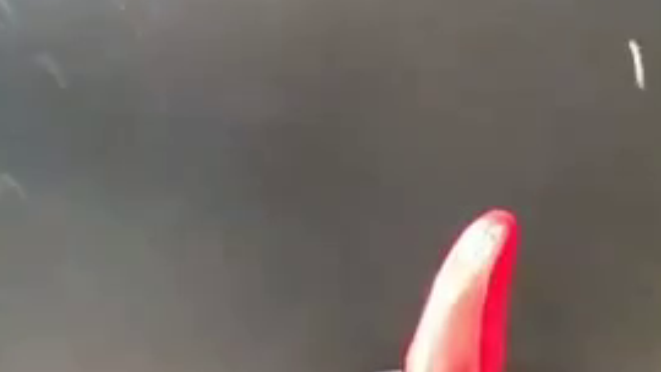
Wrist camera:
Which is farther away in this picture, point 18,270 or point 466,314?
point 18,270
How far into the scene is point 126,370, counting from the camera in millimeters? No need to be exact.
145 millimeters
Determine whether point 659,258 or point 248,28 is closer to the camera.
point 659,258
